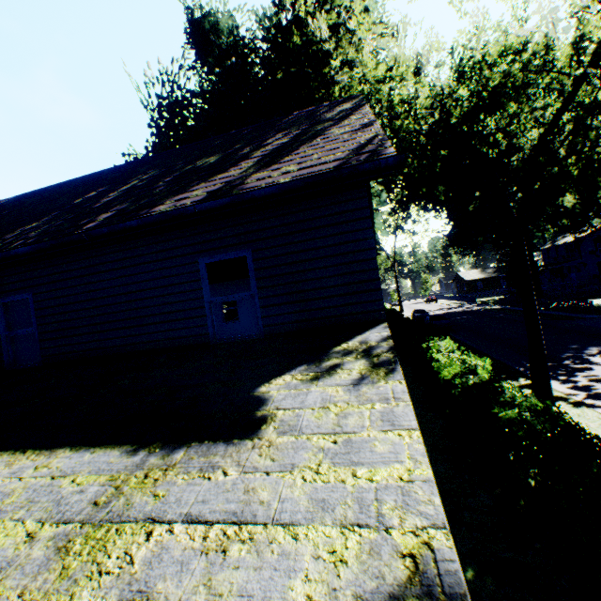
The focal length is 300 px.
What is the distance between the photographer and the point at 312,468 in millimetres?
2016

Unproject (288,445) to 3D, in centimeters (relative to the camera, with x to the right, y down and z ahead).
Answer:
(-9, 111, 229)

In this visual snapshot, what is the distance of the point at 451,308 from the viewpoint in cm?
5338

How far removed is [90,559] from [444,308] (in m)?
60.3

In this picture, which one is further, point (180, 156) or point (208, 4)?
point (208, 4)

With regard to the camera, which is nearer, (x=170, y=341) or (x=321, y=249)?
(x=321, y=249)

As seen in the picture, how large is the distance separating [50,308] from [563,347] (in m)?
24.1

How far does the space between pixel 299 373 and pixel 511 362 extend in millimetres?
17720

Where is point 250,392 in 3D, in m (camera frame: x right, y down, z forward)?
(-0.55, 1.00, 3.30)

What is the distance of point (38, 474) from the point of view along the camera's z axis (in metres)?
2.54

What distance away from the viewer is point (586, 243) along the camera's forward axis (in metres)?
43.8

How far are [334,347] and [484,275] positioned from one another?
79664 mm

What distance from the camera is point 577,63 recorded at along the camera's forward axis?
9438mm

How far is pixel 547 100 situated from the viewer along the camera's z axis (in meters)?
12.3

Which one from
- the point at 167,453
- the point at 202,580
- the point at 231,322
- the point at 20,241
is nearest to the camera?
the point at 202,580

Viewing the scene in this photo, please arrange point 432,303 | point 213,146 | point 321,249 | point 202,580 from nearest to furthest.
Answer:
point 202,580 → point 321,249 → point 213,146 → point 432,303

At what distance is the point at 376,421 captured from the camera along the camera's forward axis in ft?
7.80

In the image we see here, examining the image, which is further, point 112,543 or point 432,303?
point 432,303

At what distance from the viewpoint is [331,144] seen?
5.89 metres

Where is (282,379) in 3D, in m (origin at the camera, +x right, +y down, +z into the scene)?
(-0.21, 0.91, 3.44)

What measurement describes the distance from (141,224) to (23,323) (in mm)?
6610

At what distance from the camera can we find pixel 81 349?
614cm

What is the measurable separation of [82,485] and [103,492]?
0.89ft
